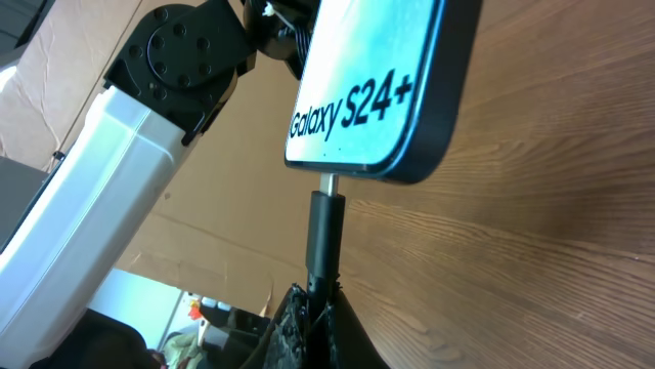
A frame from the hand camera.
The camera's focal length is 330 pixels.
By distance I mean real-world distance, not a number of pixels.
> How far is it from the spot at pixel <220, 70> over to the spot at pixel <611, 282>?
36.2 cm
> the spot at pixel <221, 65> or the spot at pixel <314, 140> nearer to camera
The spot at pixel <314, 140>
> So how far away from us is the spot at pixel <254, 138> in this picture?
85.6 cm
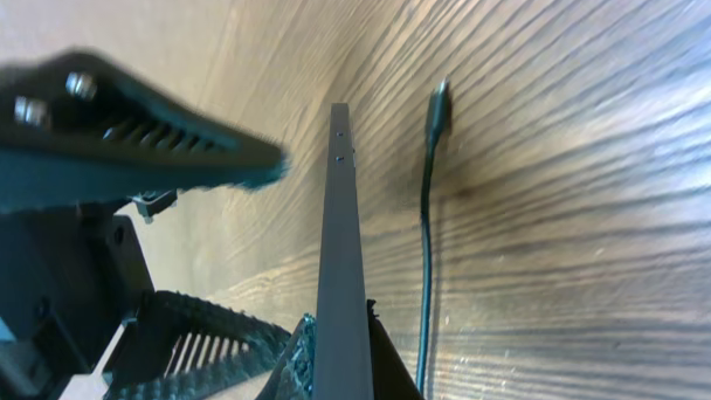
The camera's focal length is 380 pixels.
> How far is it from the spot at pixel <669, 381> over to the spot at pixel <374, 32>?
22.4 cm
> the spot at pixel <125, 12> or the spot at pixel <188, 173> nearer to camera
The spot at pixel <188, 173>
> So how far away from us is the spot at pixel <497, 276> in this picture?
16.9 cm
